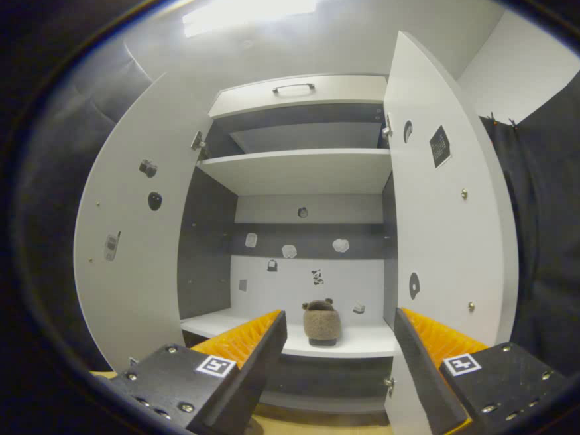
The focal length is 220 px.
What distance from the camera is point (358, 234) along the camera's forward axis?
61.1 centimetres

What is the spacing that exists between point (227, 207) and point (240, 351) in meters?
0.638

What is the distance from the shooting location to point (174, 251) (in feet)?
1.432

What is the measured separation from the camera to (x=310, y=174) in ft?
1.809

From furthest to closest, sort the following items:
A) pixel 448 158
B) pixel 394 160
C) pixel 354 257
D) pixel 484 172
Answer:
pixel 354 257 → pixel 394 160 → pixel 448 158 → pixel 484 172

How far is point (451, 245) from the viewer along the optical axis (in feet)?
0.468

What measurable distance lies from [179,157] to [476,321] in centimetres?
58.4

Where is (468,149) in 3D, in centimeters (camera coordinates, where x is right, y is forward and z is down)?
(12.9, 10.9, -6.2)

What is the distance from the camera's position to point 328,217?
2.145 feet

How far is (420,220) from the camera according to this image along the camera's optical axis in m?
0.219

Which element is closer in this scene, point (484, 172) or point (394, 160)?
point (484, 172)

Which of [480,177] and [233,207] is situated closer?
[480,177]

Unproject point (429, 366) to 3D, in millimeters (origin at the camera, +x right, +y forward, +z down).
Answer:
(56, 56, 76)

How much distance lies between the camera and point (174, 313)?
0.395 m

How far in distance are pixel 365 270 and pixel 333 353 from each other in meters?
0.324

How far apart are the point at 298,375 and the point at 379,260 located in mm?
466

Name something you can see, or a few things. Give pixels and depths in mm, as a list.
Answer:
- cabinet [305,247]: 647 mm
- handle [293,87]: 496 mm
- white shelf [352,343]: 353 mm

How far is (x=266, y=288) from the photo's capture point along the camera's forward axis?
0.642m
